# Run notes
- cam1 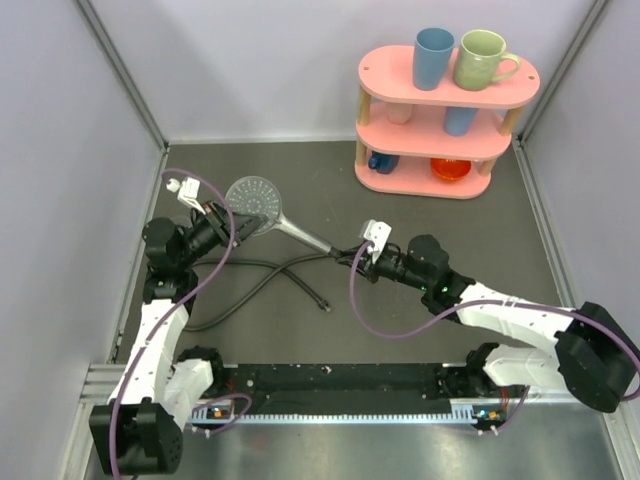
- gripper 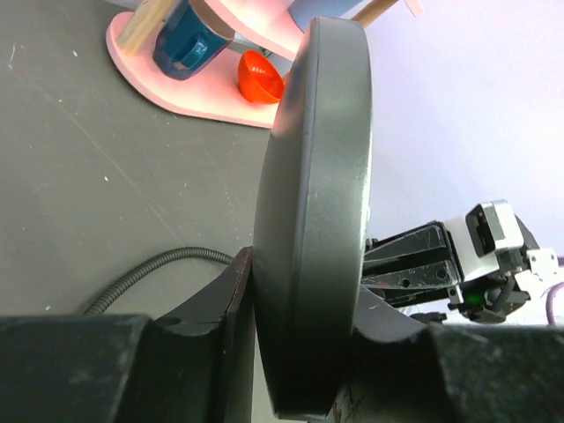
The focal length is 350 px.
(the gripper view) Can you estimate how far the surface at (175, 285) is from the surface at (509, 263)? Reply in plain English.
Close to 34.6 cm.

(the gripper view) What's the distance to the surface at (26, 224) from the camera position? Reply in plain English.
It's roughly 32.0 cm from the lens.

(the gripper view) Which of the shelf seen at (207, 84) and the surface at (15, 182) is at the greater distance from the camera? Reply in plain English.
The shelf seen at (207, 84).

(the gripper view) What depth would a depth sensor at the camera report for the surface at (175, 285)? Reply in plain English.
I'd estimate 41.1 cm.

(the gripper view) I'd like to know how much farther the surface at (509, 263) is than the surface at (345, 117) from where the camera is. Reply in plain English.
It's 20.9 cm deeper.

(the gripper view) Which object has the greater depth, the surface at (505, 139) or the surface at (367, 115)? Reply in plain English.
The surface at (505, 139) is further.

